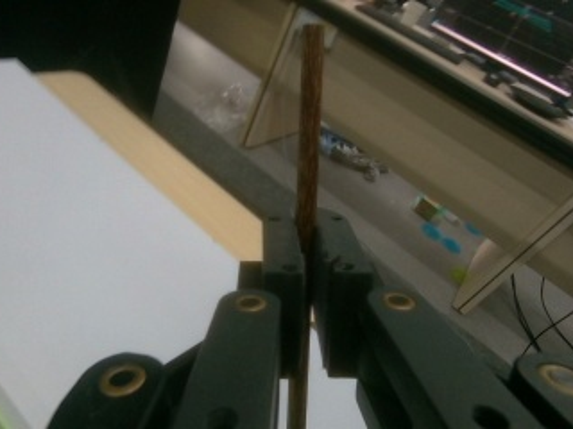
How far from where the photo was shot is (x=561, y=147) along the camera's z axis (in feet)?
3.862

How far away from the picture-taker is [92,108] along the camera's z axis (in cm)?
52.1

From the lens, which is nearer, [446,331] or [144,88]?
[446,331]

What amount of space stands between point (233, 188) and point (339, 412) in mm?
1413

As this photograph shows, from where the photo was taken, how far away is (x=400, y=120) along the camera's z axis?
144.6 cm

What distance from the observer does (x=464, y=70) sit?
4.376 ft

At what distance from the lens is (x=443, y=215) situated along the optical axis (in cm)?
201.9

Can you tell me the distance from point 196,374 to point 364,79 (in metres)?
1.566

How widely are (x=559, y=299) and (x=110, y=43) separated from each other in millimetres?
1886

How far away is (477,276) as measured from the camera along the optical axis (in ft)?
5.023

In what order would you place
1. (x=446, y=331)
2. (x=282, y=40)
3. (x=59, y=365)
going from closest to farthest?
1. (x=446, y=331)
2. (x=59, y=365)
3. (x=282, y=40)

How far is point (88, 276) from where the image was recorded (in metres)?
0.318

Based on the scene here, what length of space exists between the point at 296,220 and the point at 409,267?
61.96 inches

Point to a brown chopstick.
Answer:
(305, 126)

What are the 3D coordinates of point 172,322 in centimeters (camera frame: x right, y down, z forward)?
(-9.4, 9.0, 31.7)

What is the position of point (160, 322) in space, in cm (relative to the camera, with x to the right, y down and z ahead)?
(-10.4, 8.9, 31.3)

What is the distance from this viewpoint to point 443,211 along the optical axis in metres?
2.045

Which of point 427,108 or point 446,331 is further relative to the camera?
point 427,108
